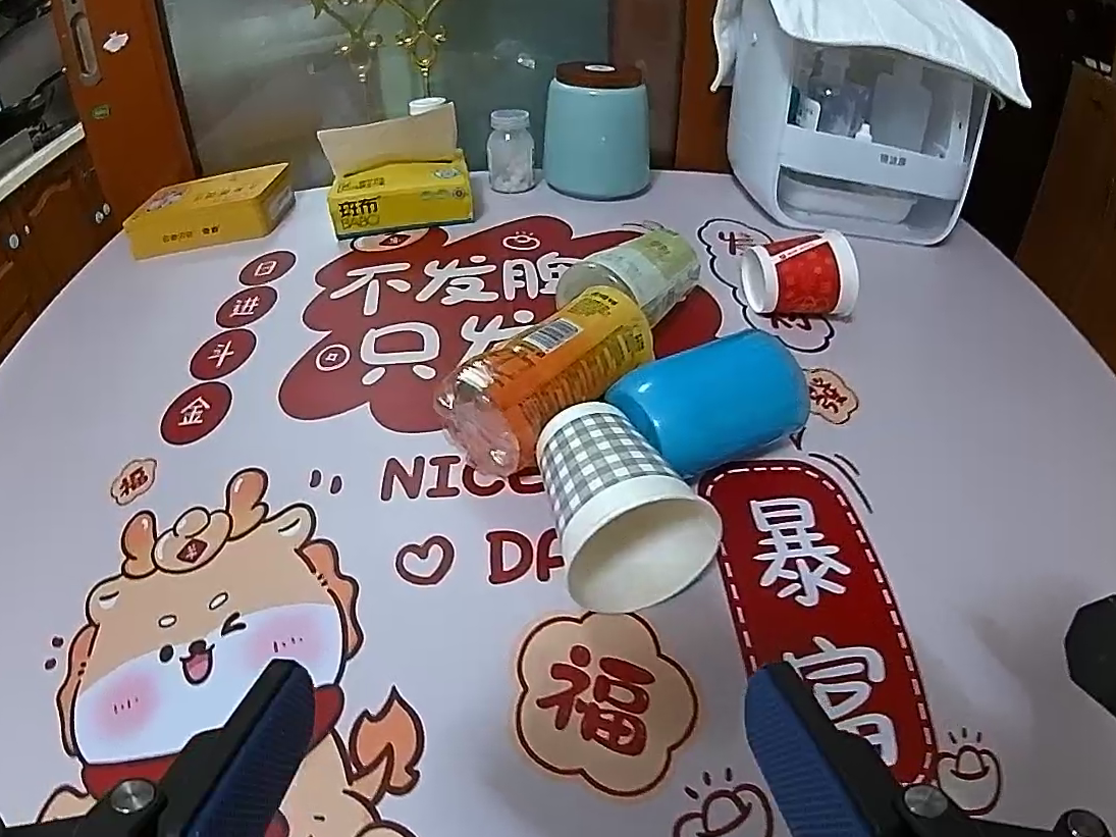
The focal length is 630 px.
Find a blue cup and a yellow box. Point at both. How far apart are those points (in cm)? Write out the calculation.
Blue cup: at (727, 399), depth ≈ 31.2 cm
Yellow box: at (392, 196), depth ≈ 51.9 cm
Difference across the image ≈ 32.1 cm
Depth difference = 51.9 − 31.2 = 20.7 cm
Straight-line distance = √(difference across the image² + depth difference²) = √(32.1² + 20.7²) = 38.2 cm
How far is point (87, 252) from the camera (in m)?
1.395
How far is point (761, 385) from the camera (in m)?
0.315
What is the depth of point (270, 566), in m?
0.314
